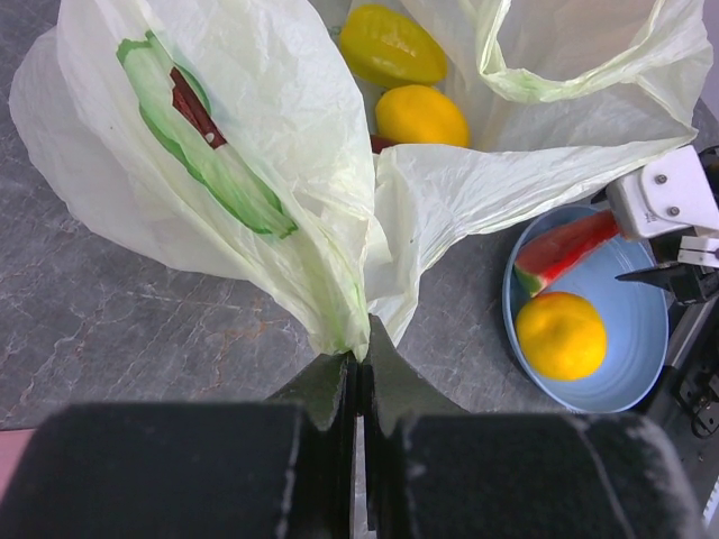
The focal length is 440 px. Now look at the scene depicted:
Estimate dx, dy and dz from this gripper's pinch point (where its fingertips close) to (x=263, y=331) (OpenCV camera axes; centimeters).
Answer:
(-7.5, 2.7, 18.2)

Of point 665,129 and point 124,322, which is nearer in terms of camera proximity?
point 665,129

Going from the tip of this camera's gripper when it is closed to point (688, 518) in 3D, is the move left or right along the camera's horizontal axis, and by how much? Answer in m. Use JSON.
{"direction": "right", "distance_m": 0.023}

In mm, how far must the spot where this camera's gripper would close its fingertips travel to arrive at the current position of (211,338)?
203

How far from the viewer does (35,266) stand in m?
0.29

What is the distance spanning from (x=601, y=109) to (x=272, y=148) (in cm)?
23.4

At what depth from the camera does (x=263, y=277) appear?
11.7 cm

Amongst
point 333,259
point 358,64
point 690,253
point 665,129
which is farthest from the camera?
point 358,64

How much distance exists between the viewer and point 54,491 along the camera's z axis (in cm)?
3.0

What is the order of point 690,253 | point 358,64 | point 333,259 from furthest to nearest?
point 358,64 > point 690,253 > point 333,259

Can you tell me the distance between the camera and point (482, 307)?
403 mm

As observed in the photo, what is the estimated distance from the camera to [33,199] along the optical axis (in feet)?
0.96

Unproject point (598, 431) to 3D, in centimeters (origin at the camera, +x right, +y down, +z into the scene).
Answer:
(1.7, 1.2, 3.3)

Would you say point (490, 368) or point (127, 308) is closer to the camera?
point (127, 308)

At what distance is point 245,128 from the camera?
0.13 m

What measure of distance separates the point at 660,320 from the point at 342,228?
0.44 metres

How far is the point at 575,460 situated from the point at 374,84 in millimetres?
407

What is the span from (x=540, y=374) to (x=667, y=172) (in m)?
0.19

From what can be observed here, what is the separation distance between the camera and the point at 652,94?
0.25 metres

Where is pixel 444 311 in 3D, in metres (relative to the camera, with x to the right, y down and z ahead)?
(0.069, 0.036, 0.388)

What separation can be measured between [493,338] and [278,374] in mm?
196

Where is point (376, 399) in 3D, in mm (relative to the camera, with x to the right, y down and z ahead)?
(2, 24, 81)

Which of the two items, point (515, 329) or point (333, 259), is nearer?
point (333, 259)

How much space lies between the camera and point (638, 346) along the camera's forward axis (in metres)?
0.45

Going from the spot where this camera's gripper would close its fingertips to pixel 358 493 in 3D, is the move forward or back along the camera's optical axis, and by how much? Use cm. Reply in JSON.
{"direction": "back", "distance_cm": 6.0}

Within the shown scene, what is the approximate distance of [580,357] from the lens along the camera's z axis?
1.140ft

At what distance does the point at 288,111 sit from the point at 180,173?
3.8 cm
